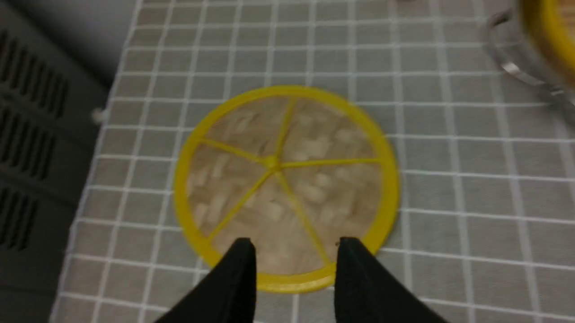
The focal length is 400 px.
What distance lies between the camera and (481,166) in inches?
14.19

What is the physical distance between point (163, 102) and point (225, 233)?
0.601ft

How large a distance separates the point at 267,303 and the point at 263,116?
0.18 meters

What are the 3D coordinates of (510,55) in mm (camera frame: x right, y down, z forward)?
(188, -95, 347)

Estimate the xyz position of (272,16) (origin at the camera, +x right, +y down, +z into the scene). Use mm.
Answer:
(-20, -181, 489)

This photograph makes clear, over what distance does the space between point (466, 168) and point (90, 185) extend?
370 mm

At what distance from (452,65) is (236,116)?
0.742 feet

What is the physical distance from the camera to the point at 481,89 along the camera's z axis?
1.297 feet

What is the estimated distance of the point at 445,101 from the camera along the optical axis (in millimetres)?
396

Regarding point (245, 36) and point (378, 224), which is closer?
point (378, 224)

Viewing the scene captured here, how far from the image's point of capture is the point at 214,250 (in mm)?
357

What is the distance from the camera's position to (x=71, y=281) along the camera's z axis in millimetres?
385

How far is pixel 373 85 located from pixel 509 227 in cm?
18.4

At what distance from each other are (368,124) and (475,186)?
0.11 meters

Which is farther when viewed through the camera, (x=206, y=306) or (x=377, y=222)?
(x=377, y=222)

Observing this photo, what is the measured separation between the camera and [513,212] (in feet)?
1.12

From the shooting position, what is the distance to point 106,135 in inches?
17.53

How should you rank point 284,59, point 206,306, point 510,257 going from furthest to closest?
point 284,59 > point 510,257 > point 206,306

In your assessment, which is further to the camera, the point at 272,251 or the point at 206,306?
the point at 272,251

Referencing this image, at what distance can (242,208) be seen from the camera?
1.208 ft

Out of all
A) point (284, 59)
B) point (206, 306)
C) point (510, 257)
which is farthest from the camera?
point (284, 59)

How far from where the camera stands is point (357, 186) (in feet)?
1.19

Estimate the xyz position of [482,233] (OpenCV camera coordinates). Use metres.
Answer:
(0.160, 0.055, 0.339)
